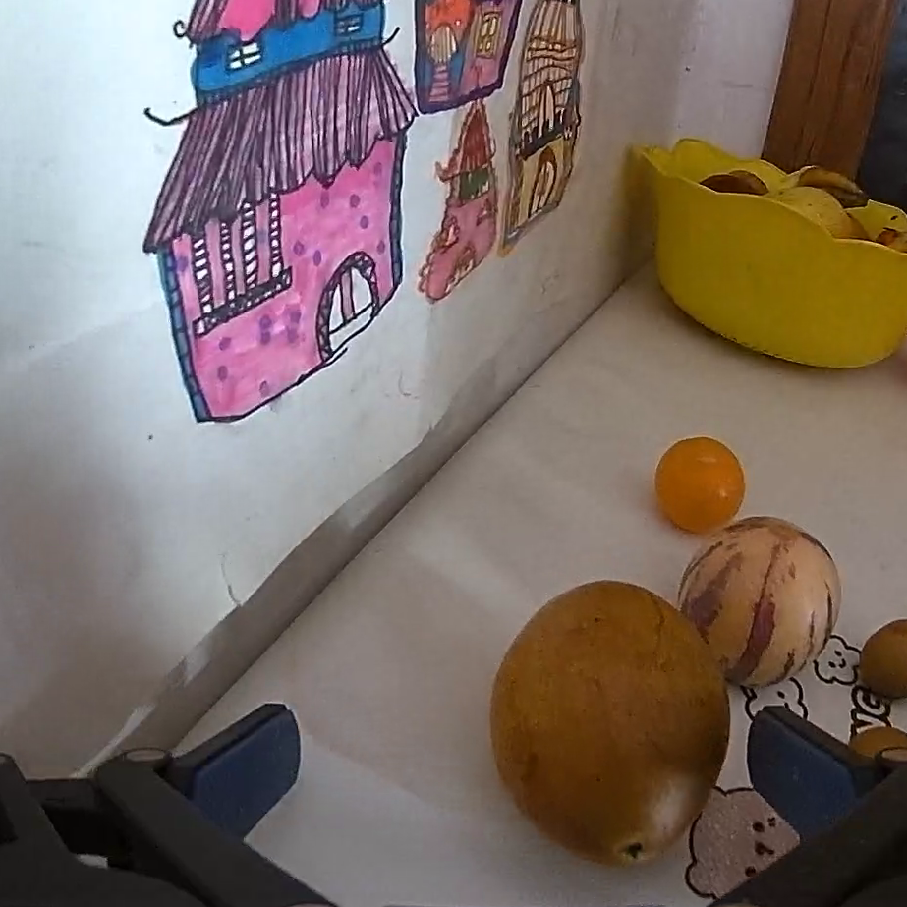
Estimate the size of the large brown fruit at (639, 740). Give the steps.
Real size ≈ 5.3 cm
Endpoints: (508, 651), (711, 789)
Size in the image = sqrt((711 - 508)^2 + (789 - 651)^2) = 245 px
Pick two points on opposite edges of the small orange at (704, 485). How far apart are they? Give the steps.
Real size ≈ 3.3 cm
Endpoints: (654, 485), (744, 485)
Size in the image = 744 - 654 = 90 px
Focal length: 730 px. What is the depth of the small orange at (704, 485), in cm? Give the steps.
Distance = focal length * real size / size in the image = 730 * 3.3 / 90 = 26.8 cm
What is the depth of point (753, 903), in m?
0.062
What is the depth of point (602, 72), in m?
0.281
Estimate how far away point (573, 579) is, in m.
0.231
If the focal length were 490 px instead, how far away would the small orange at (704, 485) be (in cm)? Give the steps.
Distance = focal length * real size / size in the image = 490 * 3.3 / 90 = 18.0 cm
